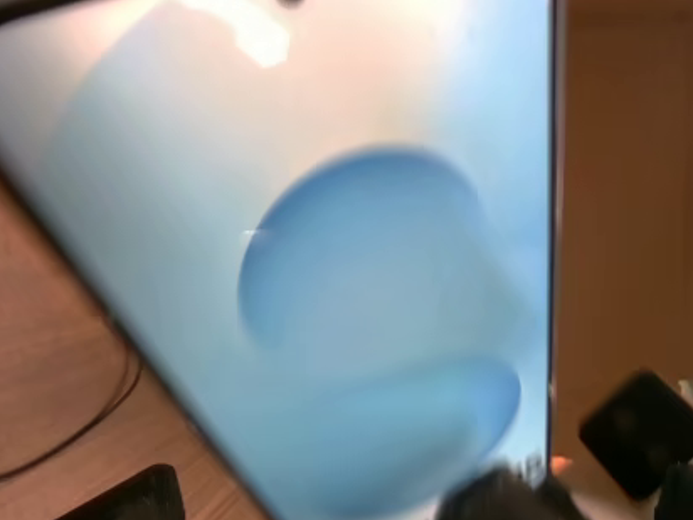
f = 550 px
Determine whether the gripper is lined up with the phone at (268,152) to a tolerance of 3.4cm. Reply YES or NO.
NO
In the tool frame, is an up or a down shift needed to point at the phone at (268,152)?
It's up in the gripper's frame.
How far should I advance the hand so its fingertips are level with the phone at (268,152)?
0.7cm from the fingertips.
